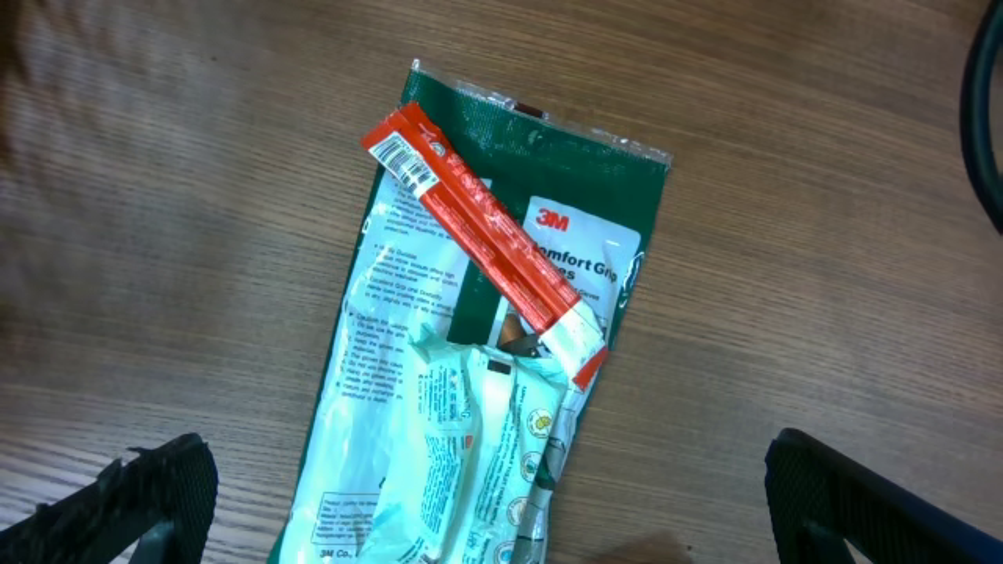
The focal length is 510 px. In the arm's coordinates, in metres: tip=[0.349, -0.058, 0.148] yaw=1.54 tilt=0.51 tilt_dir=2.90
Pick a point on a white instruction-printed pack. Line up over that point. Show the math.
White instruction-printed pack: at (575, 182)
Going straight down, the gripper lands at: (466, 373)
Offset right in the picture ≈ 0.054 m
Offset up in the picture ≈ 0.091 m
Picture right, in the arm's axes = (cos(yaw), sin(yaw)) = (cos(1.54), sin(1.54)) = (0.031, 1.000)
Picture up, in the arm's axes = (-sin(yaw), cos(yaw)) = (-1.000, 0.031)
Move = offset right × picture right + offset up × picture up = 0.054 × (0.031, 1.000) + 0.091 × (-1.000, 0.031) = (-0.089, 0.057) m
Target = tip + move = (0.349, -0.058) + (-0.089, 0.057) = (0.260, -0.001) m
Distance to move = √((-0.089)² + 0.057²) = 0.106 m
Lined up before moving (within 0.02 m)? 0.106 ≥ 0.02, so no
